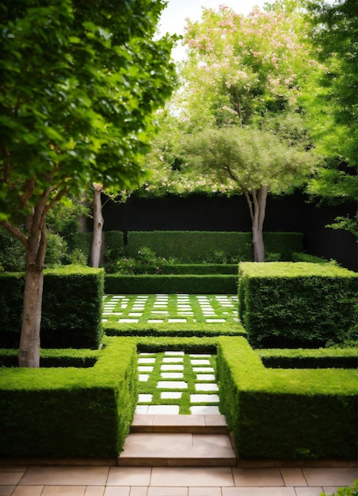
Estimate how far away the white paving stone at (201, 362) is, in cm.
839.1
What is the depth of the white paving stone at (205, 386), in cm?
716.8
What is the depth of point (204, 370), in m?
7.99
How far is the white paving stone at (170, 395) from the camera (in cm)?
677.0
